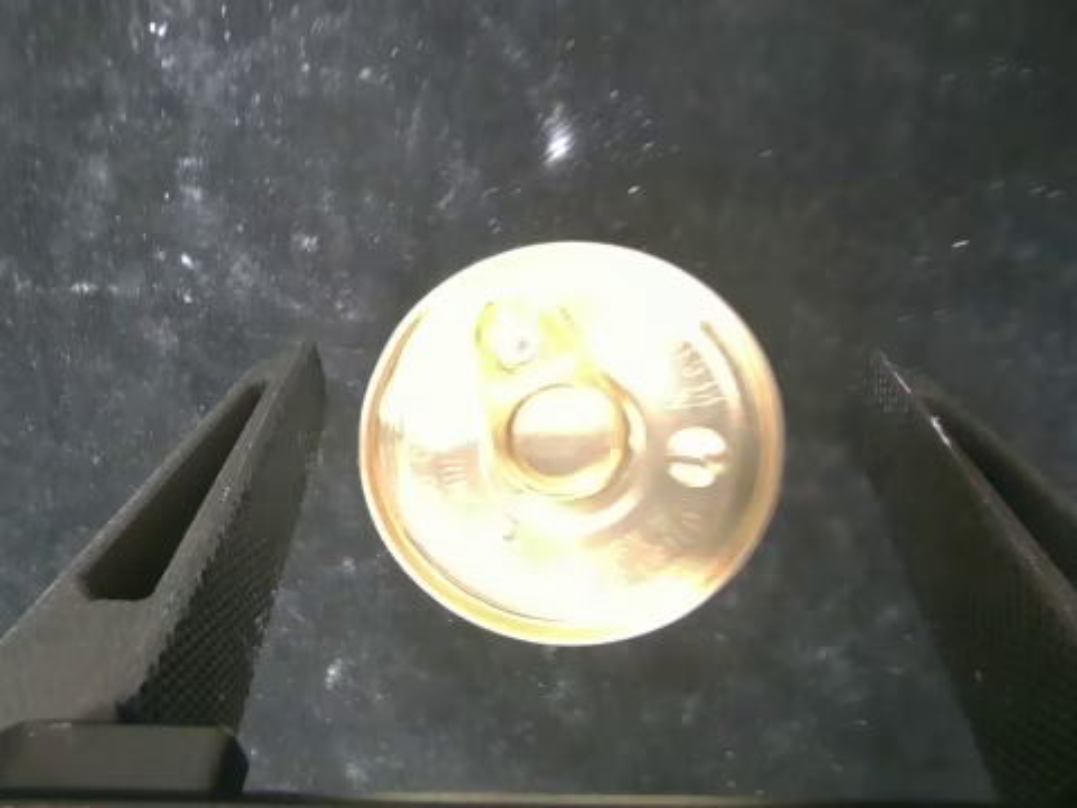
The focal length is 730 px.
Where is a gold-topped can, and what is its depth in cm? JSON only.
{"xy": [571, 418], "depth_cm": 11.0}
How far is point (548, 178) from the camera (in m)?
0.14
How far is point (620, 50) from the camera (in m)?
0.13
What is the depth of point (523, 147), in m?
0.13
